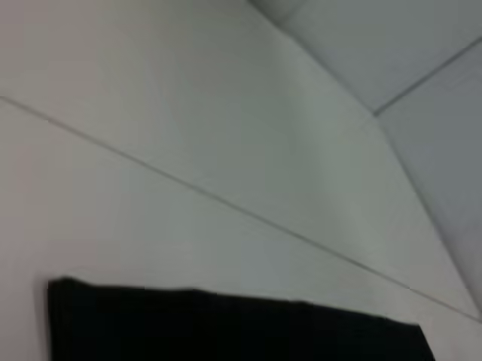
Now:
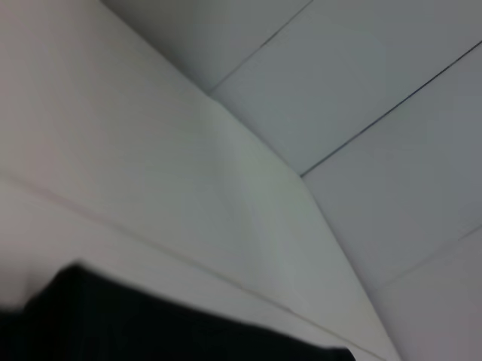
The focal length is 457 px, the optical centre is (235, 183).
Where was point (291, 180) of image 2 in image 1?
[361, 118]
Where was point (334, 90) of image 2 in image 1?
[415, 19]
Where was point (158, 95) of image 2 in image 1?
[228, 34]
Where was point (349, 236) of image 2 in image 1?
[421, 177]
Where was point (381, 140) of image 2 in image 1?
[465, 74]
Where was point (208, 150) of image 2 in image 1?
[277, 91]
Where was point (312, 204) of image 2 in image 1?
[383, 143]
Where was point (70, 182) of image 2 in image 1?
[149, 136]
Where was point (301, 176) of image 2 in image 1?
[374, 114]
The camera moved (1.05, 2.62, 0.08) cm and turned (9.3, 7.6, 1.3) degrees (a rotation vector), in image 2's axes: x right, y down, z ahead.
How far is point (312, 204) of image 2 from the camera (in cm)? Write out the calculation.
Match in image 1: (383, 143)
Lens distortion: small
Corrected for the turn = (383, 143) rotated by (-9.3, -7.6, -1.3) degrees = (318, 215)
Disparity in y = 215 - 204 = 11 px
Pixels from centre = 215 - 183 = 32 px
Depth = (focal length * move down - pixels from centre * move ahead) / disparity = (457 * 2.62 - 32 * 0.08) / 11 = (1197.34 - 2.56) / 11 = 1194.78 / 11 = 108.6 cm
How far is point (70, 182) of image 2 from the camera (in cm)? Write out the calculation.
Match in image 1: (149, 136)
Lens distortion: small
Corrected for the turn = (149, 136) rotated by (-9.3, -7.6, -1.3) degrees = (84, 213)
Disparity in y = 213 - 182 = 31 px
Pixels from centre = 213 - 183 = 30 px
Depth = (focal length * move down - pixels from centre * move ahead) / disparity = (457 * 2.62 - 30 * 0.08) / 31 = (1197.34 - 2.4) / 31 = 1194.94 / 31 = 38.5 cm
